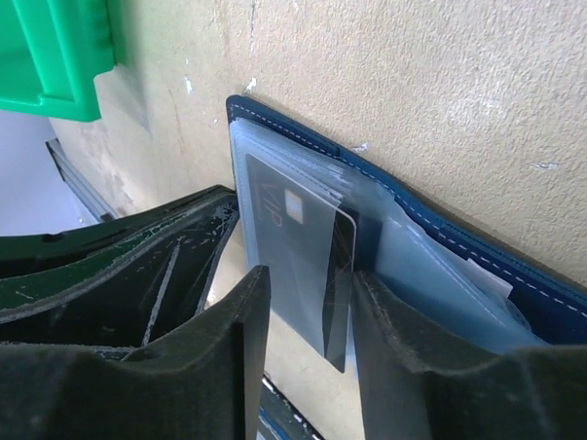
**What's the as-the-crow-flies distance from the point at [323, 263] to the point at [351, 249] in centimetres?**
Around 1.7 cm, point to point.

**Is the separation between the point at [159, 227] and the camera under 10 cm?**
no

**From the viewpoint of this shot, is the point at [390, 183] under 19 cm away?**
yes

